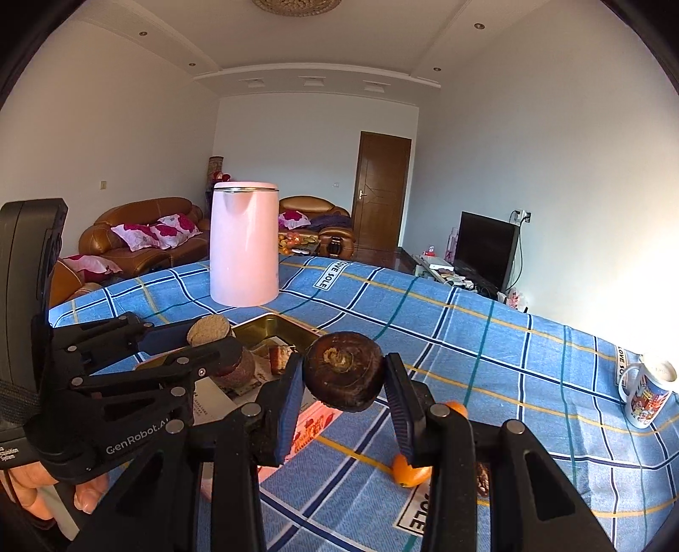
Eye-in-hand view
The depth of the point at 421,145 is 358.7 centimeters.
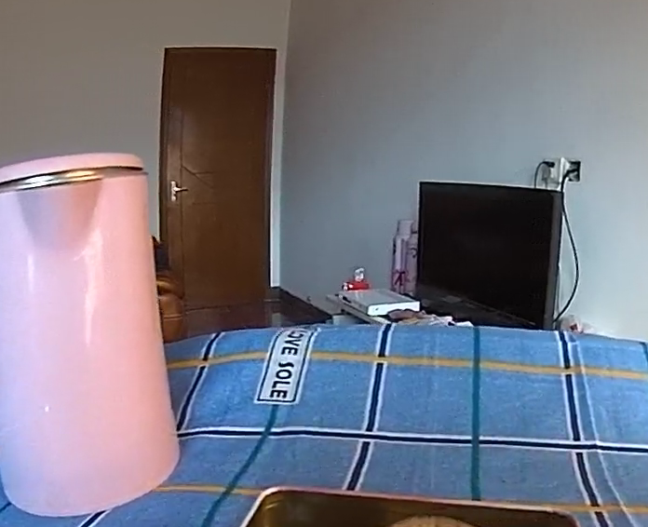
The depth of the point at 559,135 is 179.1 centimeters.
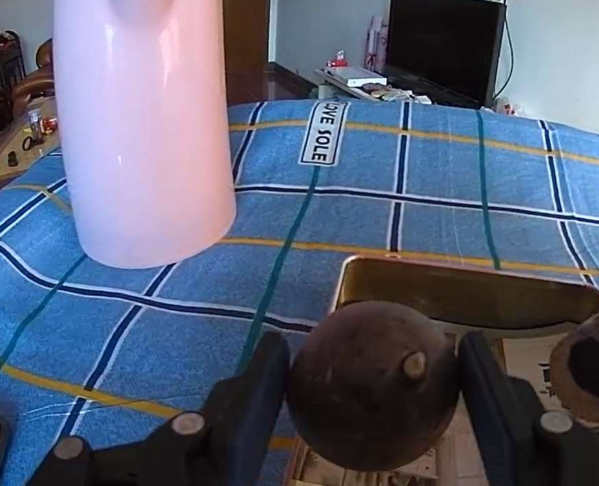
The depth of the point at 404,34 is 183.9 centimeters.
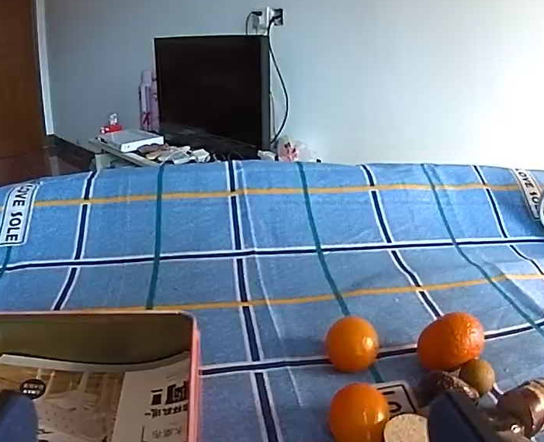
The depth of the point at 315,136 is 179.2 centimeters.
